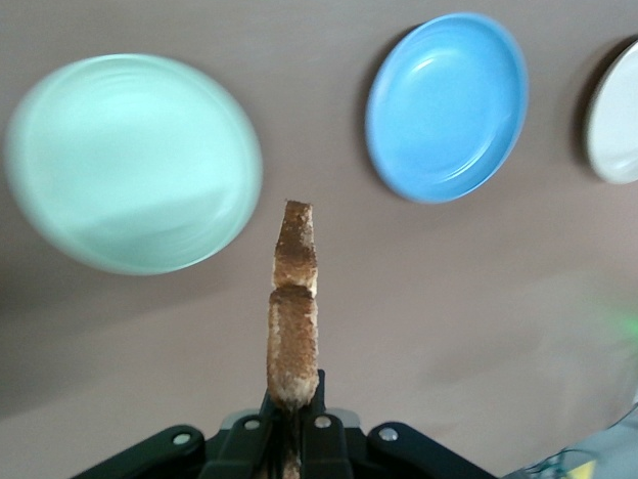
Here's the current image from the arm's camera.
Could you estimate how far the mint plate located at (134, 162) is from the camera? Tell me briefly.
The z-distance from the camera to the mint plate located at (134, 162) is 37 centimetres.
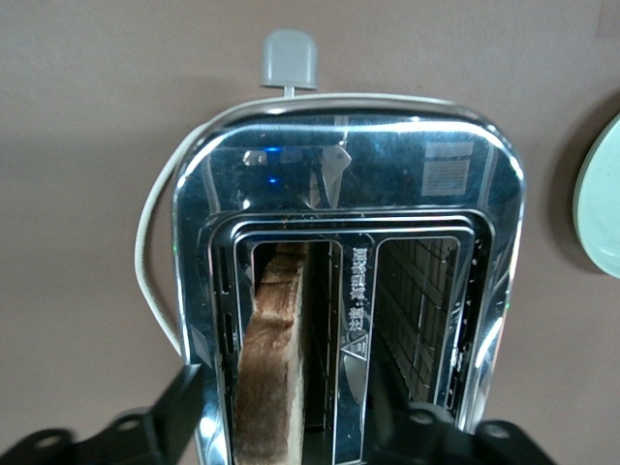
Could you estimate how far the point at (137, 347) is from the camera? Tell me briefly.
The z-distance from the camera to the point at (137, 347) is 36 centimetres.
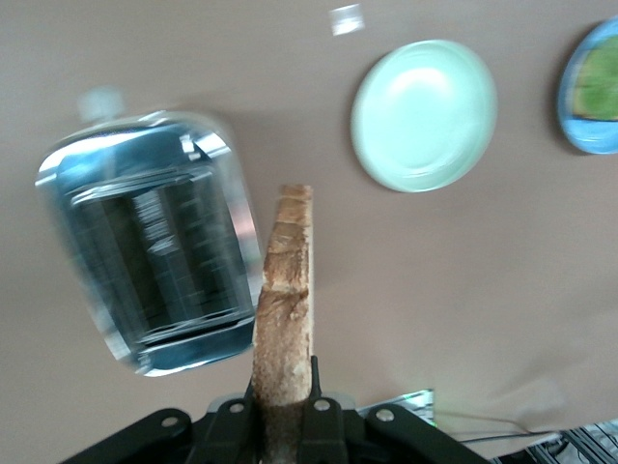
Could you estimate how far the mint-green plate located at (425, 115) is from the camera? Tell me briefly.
The z-distance from the camera to the mint-green plate located at (425, 115) is 53 centimetres.
